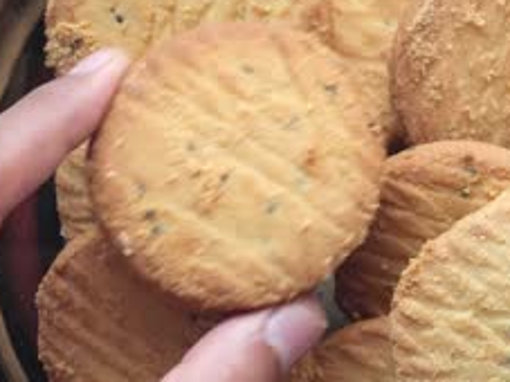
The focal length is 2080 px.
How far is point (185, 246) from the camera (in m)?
0.45
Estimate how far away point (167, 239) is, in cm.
45.5
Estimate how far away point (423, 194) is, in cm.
47.6
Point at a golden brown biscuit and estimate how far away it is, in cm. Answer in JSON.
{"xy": [237, 165], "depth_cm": 45.5}
